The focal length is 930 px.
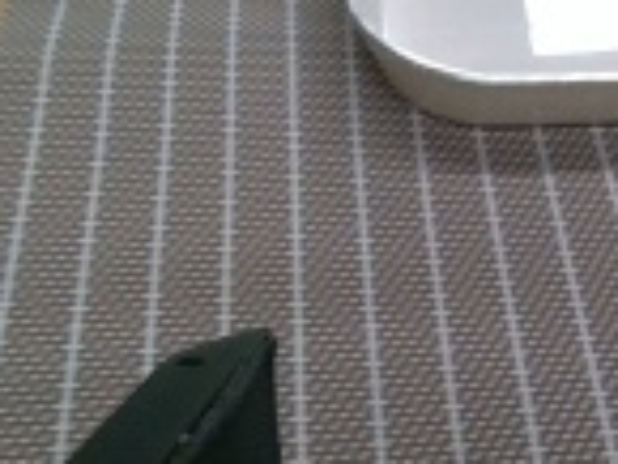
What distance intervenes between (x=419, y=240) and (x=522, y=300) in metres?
0.024

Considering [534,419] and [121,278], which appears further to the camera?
[121,278]

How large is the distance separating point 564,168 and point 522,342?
45 millimetres

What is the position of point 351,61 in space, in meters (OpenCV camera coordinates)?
(0.010, -0.038, 0.214)

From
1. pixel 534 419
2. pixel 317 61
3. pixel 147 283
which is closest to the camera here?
pixel 534 419

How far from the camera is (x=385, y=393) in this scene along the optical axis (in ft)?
0.521

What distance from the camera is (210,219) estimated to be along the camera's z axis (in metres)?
0.187

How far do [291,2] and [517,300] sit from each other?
9.8cm

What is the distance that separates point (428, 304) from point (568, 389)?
0.031 m

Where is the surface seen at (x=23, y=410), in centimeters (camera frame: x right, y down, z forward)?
(-4.6, 3.0, 16.4)

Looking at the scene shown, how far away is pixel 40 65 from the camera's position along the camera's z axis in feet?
0.717

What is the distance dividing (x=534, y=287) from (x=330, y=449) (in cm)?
5.0

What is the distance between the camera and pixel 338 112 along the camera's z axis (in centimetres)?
20.4

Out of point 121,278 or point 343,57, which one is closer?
point 121,278

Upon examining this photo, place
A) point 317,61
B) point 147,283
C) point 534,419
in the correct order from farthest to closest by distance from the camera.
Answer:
1. point 317,61
2. point 147,283
3. point 534,419

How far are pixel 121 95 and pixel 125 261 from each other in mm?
45

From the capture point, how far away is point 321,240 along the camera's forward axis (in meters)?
0.182

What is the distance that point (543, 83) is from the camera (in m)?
0.180

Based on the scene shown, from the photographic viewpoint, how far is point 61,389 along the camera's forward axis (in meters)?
0.166

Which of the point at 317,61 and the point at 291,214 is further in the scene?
the point at 317,61

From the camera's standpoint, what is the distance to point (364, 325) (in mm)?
168

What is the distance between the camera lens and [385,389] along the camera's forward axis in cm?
15.9

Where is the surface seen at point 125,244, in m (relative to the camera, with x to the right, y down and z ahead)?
(-0.033, 0.003, 0.185)
